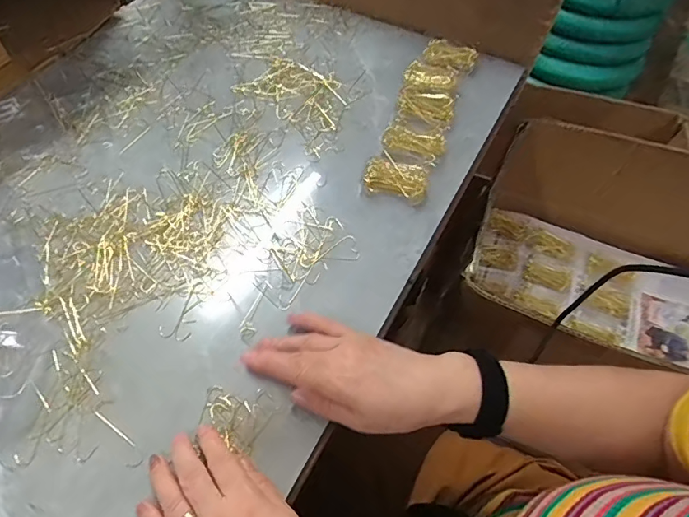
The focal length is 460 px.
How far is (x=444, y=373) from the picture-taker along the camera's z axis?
37.2cm

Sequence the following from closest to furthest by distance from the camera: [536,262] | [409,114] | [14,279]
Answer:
[14,279] < [409,114] < [536,262]

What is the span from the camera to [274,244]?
478 millimetres

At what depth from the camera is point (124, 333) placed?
409 millimetres

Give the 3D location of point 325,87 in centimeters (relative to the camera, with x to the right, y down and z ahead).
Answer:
(-2.7, -23.6, 64.0)

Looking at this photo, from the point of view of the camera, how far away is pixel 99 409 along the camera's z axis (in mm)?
370

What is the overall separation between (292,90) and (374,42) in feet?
0.583

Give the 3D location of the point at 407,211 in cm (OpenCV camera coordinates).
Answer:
(6.9, -5.2, 51.7)

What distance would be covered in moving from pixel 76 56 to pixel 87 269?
399 millimetres

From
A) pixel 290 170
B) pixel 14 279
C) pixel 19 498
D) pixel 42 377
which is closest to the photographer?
pixel 19 498

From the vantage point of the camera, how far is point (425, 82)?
0.633 m

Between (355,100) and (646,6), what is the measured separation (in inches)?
58.44

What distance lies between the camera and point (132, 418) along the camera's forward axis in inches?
14.54

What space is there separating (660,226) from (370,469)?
2.030 feet

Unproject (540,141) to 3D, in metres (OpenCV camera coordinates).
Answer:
(0.301, -0.181, 0.738)

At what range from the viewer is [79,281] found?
434 mm

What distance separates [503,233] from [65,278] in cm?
69.4

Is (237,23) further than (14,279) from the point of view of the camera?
Yes

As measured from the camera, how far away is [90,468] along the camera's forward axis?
347 millimetres

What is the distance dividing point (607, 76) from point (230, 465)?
182.1 centimetres

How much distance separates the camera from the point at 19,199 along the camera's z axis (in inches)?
19.24

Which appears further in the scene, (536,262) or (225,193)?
(536,262)
